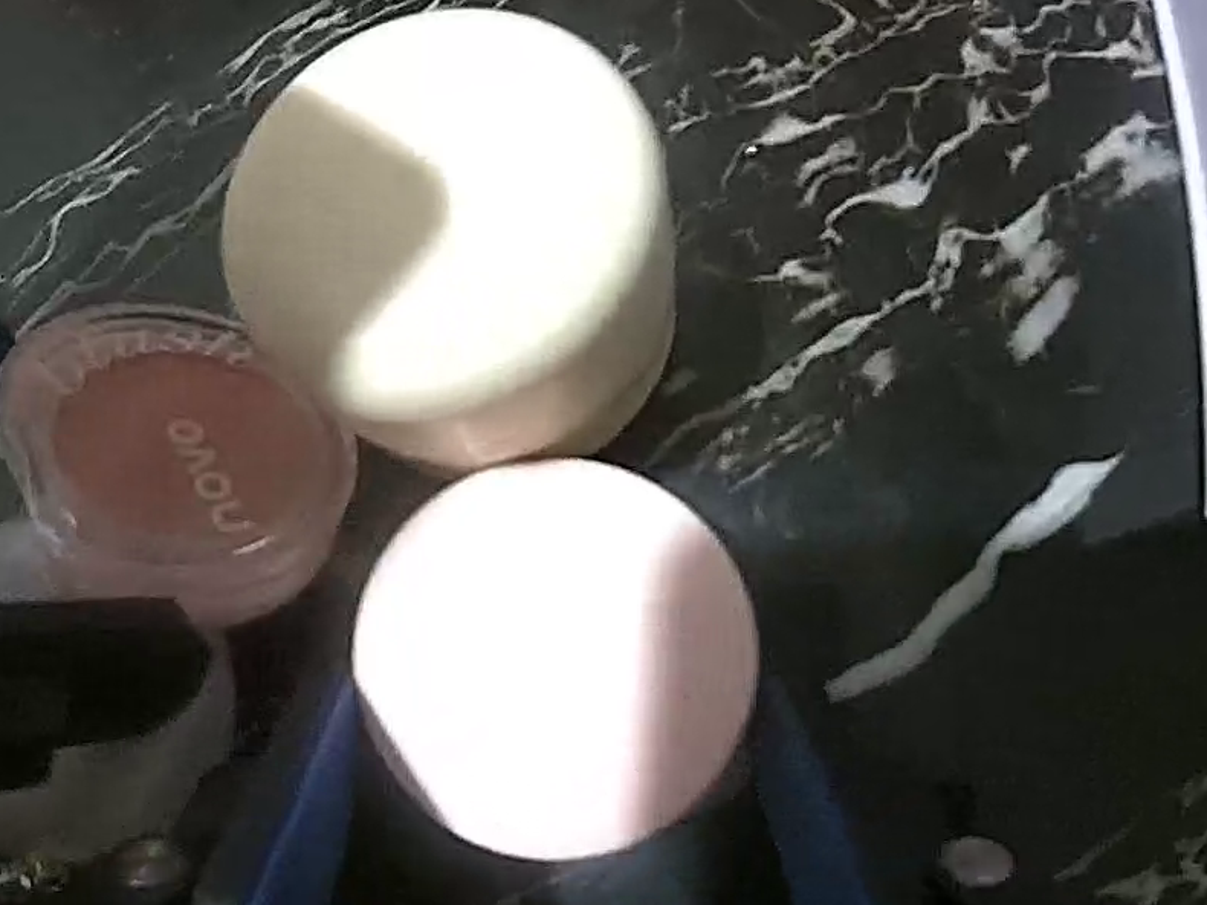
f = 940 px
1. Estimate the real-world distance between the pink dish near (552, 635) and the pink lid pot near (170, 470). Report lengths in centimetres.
5.4 centimeters
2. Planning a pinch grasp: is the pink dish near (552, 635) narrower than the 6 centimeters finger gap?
yes
